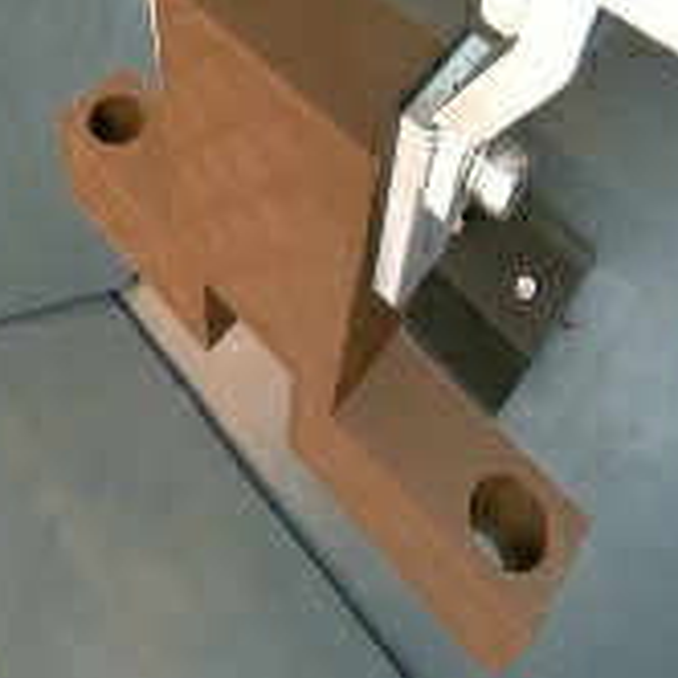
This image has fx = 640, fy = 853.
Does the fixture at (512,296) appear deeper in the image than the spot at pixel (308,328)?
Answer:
Yes
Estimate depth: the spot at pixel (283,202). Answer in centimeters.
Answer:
I'd say 13.3 cm.
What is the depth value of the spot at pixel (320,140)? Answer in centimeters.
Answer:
11.6 cm, roughly.
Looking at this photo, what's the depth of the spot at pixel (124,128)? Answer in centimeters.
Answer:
I'd estimate 21.5 cm.
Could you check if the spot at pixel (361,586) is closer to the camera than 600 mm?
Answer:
Yes
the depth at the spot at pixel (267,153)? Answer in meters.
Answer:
Maybe 0.129 m.
